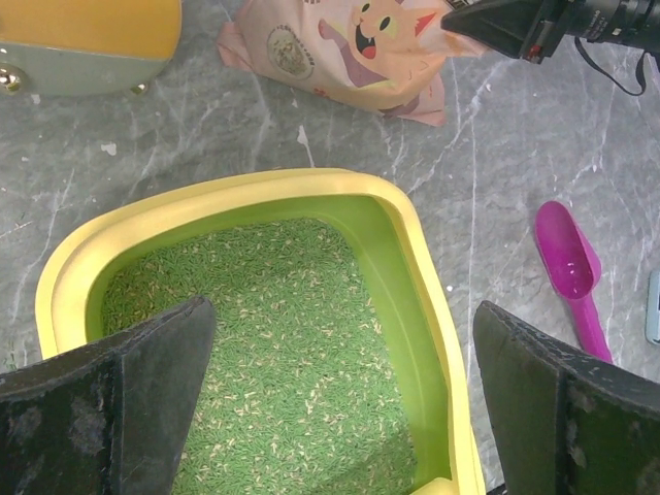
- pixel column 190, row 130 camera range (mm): 431
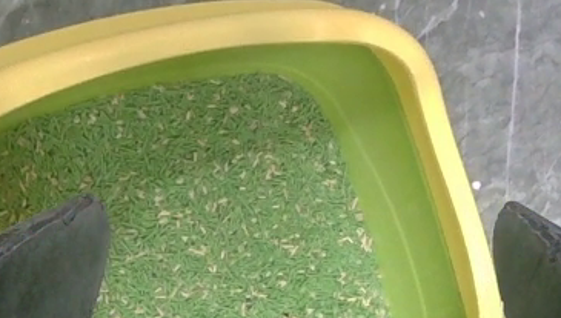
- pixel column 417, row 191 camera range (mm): 352
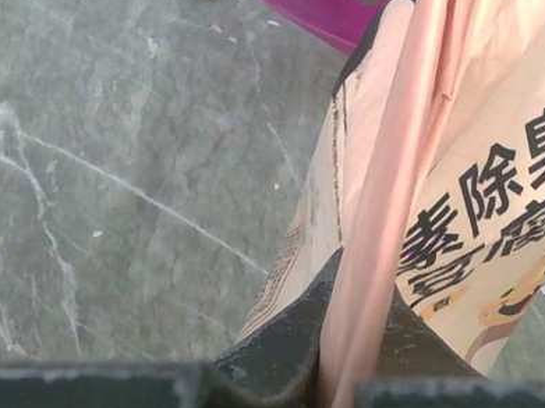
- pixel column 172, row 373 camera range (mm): 37
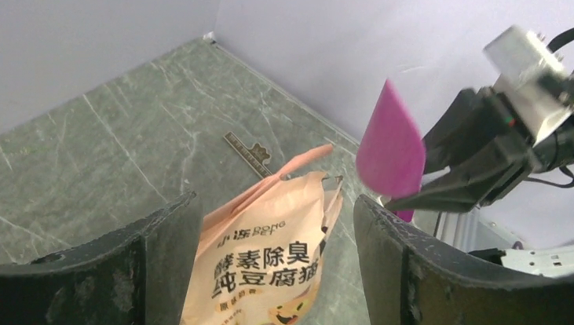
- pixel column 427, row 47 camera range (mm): 648
